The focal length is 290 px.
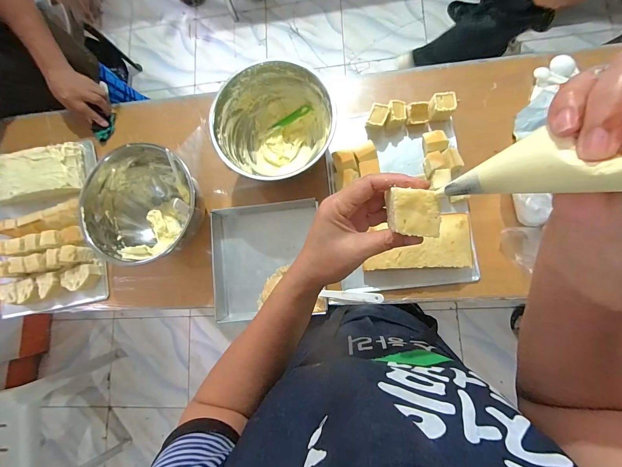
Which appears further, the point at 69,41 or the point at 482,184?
the point at 69,41

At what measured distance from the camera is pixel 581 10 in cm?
122.5

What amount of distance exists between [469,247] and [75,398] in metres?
1.65

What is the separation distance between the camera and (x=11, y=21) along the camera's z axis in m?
0.53

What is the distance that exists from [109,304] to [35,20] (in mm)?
580

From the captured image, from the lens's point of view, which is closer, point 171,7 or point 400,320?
point 400,320

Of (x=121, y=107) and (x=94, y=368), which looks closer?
(x=121, y=107)

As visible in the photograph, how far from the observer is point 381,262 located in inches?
19.68

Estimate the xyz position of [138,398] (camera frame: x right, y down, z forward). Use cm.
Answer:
(-76.5, 72.6, 126.2)

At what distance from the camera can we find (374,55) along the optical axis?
1.35 meters

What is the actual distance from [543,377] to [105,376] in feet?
5.21

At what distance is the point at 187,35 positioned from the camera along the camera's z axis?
1.45 meters

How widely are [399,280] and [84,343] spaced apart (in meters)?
1.50

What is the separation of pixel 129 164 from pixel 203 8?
1.42 m

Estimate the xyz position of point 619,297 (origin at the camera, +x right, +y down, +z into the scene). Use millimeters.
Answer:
(175, 36, 162)

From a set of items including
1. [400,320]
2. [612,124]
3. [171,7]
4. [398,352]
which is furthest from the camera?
[171,7]

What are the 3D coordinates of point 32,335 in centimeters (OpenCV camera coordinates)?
(-120.3, 43.8, 123.1)

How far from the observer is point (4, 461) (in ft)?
3.02

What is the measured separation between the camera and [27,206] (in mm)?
615

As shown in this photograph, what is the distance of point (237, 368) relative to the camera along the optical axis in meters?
0.29

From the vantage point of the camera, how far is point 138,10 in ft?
4.81

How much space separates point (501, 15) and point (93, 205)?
1204 mm

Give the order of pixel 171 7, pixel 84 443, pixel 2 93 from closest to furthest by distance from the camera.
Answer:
1. pixel 2 93
2. pixel 84 443
3. pixel 171 7
